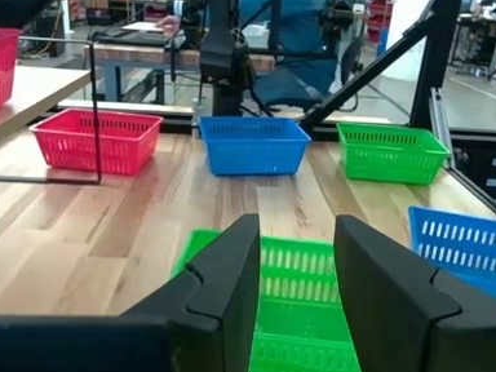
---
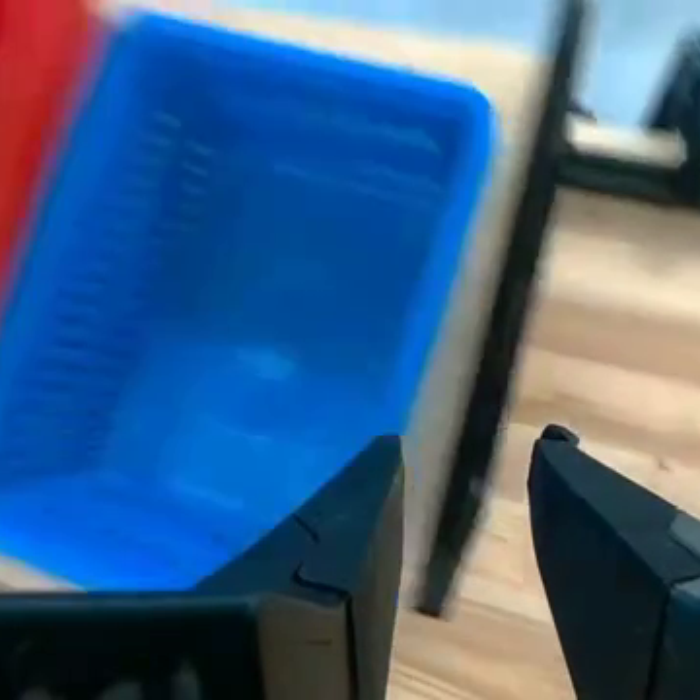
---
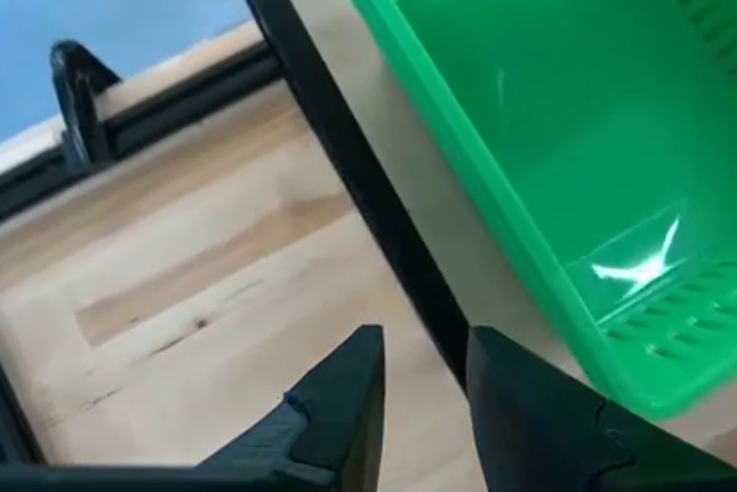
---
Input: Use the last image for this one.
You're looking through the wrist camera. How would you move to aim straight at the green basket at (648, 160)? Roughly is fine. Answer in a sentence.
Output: To aim the arm at the green basket at (648, 160), jog it 8 centimeters right and 2 centimeters up.
